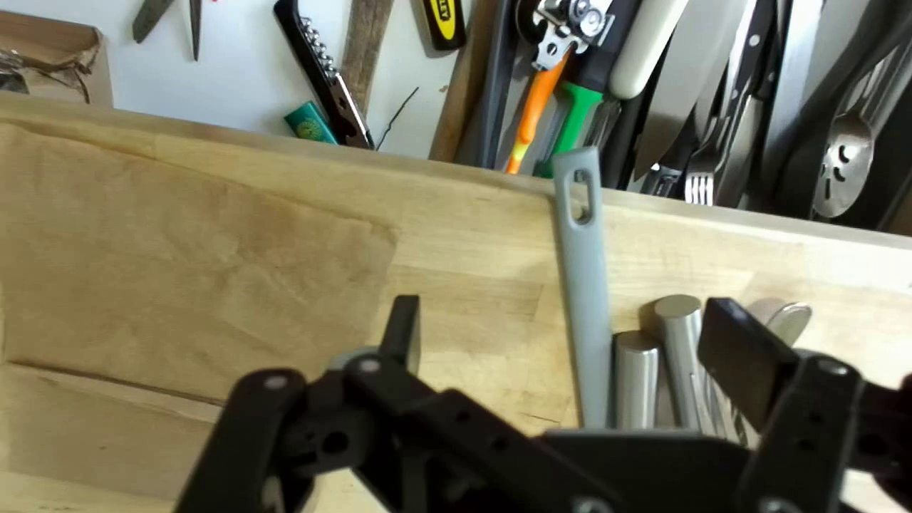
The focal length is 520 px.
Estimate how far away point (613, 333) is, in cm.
27.5
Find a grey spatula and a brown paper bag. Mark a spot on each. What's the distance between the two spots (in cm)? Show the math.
Grey spatula: pixel (586, 285), depth ≈ 25.0 cm
Brown paper bag: pixel (192, 271), depth ≈ 24.0 cm
Offset across the image ≈ 18.3 cm
Depth offset = 25.0 − 24.0 = 1.0 cm
Straight-line distance = √(offset across the image² + depth offset²) = √(18.3² + 1.0²) = 18.3 cm
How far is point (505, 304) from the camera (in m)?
0.262
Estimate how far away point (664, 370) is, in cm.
26.8
